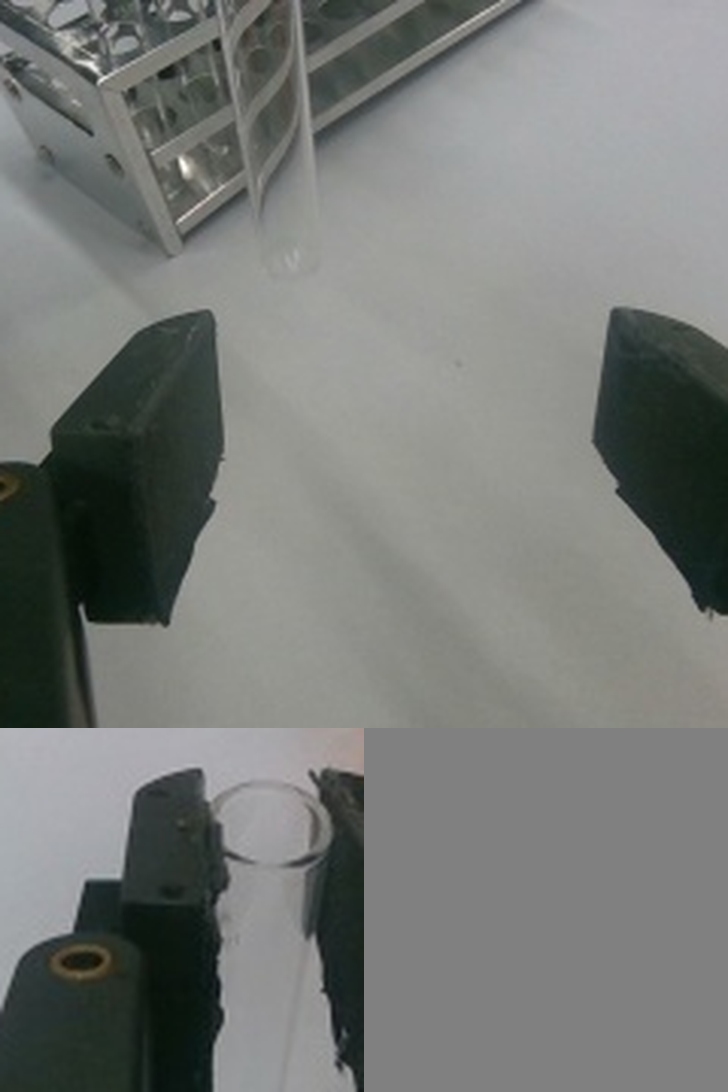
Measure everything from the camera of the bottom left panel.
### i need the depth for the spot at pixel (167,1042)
8.6 cm.

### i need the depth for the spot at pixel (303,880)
9.8 cm.

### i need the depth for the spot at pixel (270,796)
10.4 cm.

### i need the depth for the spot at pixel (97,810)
30.4 cm.

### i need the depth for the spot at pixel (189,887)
8.4 cm.

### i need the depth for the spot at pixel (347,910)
9.3 cm.

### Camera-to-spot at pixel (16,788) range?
30.8 cm.

